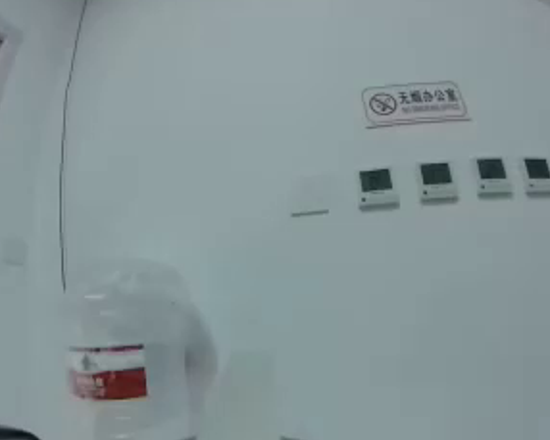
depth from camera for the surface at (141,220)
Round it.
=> 79 centimeters, roughly.
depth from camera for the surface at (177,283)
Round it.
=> 55 centimeters, roughly.
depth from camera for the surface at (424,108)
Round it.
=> 70 centimeters, roughly.
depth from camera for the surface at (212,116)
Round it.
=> 83 centimeters, roughly.
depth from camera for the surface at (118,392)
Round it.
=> 41 centimeters, roughly.
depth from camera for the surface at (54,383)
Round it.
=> 69 centimeters, roughly.
